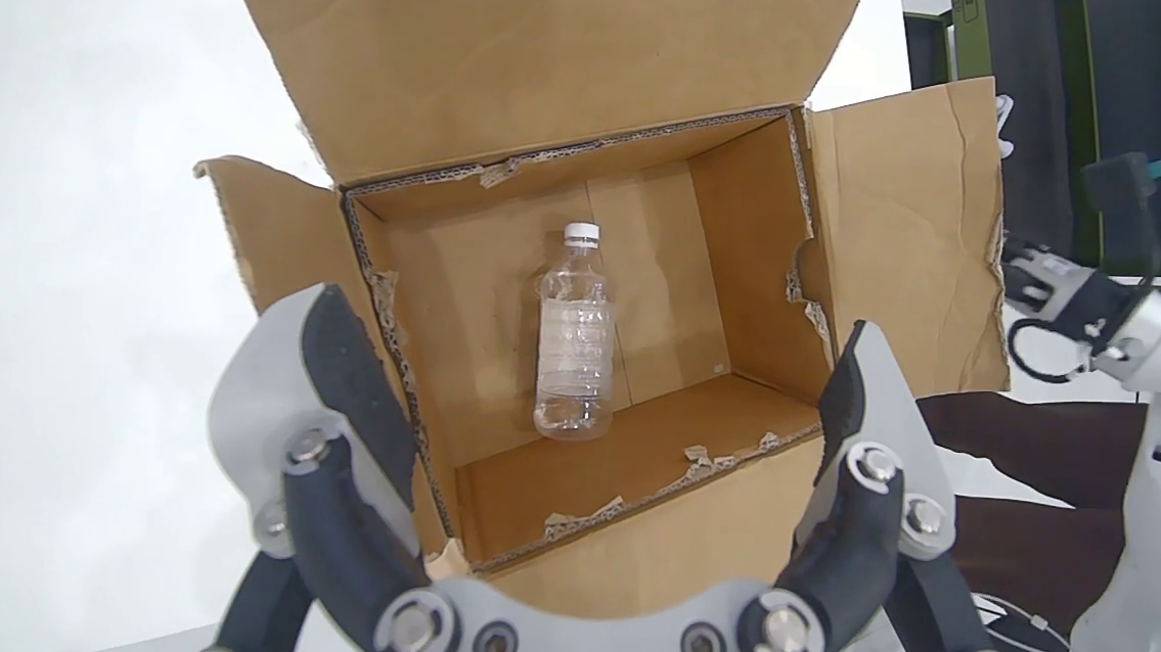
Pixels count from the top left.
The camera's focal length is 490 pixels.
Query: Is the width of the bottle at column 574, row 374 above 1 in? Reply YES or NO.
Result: YES
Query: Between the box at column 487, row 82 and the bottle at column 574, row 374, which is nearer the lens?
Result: the box
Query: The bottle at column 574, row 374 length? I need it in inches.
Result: 7.0 in
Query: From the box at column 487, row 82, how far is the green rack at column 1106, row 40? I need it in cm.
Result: 153.4 cm
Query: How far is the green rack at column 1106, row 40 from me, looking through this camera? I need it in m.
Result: 1.023 m
